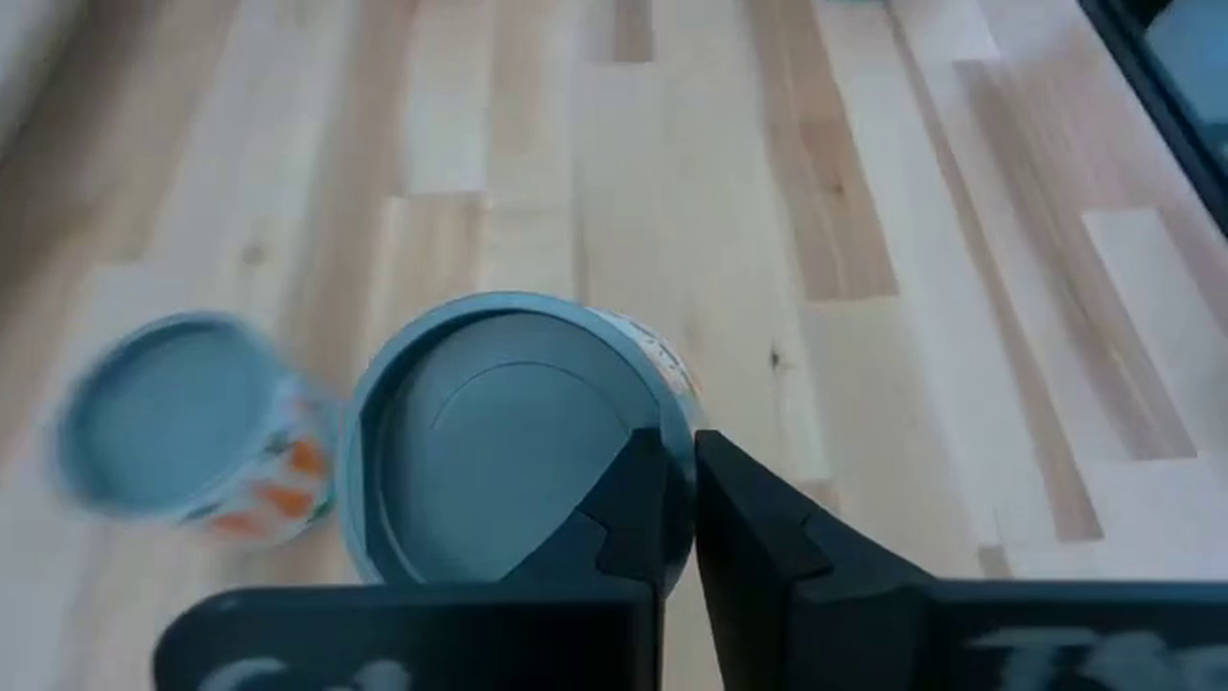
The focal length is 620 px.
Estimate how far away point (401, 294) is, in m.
0.266
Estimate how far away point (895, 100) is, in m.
0.306
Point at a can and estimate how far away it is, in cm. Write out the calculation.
Location: (198, 428)
Opposite edges: (179, 522), (229, 317)
Size in the image = sqrt((229 - 179)^2 + (522 - 317)^2) = 211 px
Physical size: about 6.4 cm
Distance = focal length * physical size / size in the image = 620 * 6.4 / 211 = 18.8 cm
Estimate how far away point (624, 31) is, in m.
0.337
